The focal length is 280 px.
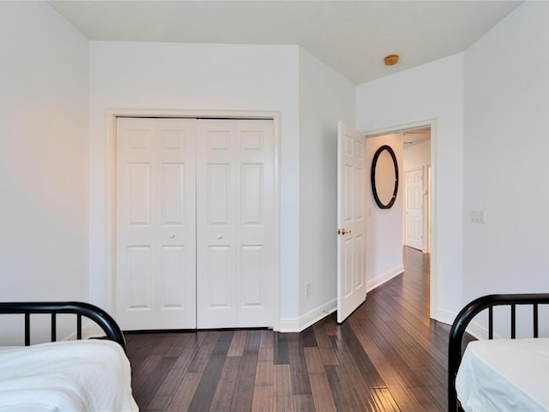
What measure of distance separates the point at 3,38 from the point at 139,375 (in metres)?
2.32

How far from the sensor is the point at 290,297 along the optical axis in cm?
253

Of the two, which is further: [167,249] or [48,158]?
[167,249]

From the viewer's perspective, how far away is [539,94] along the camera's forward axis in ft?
5.96

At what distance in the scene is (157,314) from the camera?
8.39 feet

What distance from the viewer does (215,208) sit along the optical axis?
257cm

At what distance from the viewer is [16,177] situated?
6.20ft

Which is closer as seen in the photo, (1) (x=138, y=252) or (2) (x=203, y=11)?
(2) (x=203, y=11)

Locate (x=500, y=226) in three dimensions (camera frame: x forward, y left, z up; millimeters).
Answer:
(2145, -1841, -169)

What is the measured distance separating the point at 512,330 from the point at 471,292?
151 cm

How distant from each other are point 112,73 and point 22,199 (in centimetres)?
130

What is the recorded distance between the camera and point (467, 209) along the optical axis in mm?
2493

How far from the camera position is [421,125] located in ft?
9.13

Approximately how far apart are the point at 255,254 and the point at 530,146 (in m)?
2.31

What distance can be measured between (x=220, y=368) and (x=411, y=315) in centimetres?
200

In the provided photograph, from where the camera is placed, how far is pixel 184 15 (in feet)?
7.09

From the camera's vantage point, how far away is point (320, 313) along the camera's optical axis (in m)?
2.76

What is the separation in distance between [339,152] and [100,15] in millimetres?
2224

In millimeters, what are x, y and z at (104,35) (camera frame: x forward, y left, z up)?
(2430, 1441, 1459)

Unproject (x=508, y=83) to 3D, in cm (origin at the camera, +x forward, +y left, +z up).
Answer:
(207, -185, 96)

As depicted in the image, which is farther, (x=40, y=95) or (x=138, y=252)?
(x=138, y=252)
